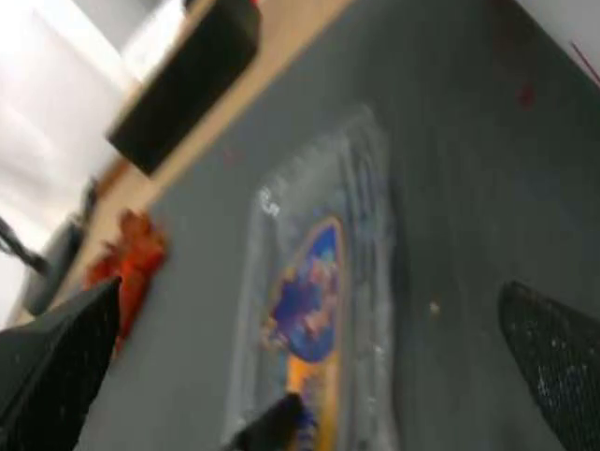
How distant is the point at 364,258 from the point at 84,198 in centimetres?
71.5

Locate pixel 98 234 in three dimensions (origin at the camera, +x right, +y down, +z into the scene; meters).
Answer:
(-0.335, 0.012, 0.738)

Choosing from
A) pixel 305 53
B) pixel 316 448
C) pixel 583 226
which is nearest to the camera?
pixel 583 226

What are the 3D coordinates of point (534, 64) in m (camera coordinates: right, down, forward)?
(0.129, -0.066, 0.264)

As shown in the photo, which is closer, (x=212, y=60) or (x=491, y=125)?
(x=491, y=125)

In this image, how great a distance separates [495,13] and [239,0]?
0.368m

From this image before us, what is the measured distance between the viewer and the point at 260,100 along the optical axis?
0.517m

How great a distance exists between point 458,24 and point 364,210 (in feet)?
0.398

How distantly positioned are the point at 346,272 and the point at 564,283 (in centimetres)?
11.9

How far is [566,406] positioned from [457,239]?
0.152 meters

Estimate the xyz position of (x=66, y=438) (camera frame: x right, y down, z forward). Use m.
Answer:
(-0.047, 0.032, 0.086)

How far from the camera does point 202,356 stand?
0.356 metres

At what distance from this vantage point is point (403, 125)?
31.9 centimetres

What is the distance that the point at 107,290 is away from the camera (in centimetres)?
10.9

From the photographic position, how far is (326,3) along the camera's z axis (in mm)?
511

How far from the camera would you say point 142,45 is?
0.626 meters

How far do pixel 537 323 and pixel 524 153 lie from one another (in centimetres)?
15.3

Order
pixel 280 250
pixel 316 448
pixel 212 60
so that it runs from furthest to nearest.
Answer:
pixel 212 60, pixel 280 250, pixel 316 448

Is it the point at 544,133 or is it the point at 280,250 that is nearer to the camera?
the point at 544,133

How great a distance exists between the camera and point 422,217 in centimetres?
26.7

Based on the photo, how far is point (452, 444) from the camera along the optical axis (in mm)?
194

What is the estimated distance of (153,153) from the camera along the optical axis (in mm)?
649
